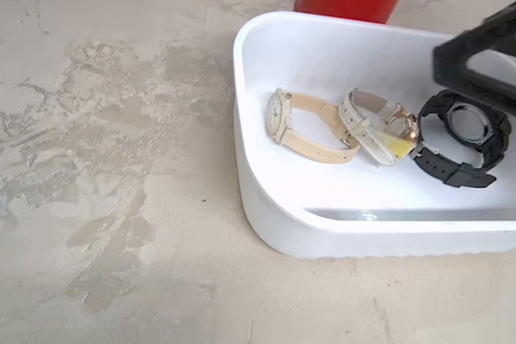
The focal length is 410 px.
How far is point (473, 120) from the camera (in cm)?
34.2
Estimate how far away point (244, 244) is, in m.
0.259
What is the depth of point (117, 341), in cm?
21.2
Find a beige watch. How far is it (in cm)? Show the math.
Pixel: (283, 100)
Edges: (266, 109), (359, 146)
Size in the image = sqrt((359 - 266)^2 + (146 - 109)^2) = 100 px
True size ≈ 7.8 cm
Distance = focal length * true size / size in the image = 410 * 7.8 / 100 = 32.0 cm
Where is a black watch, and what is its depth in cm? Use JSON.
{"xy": [476, 123], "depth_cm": 34.2}
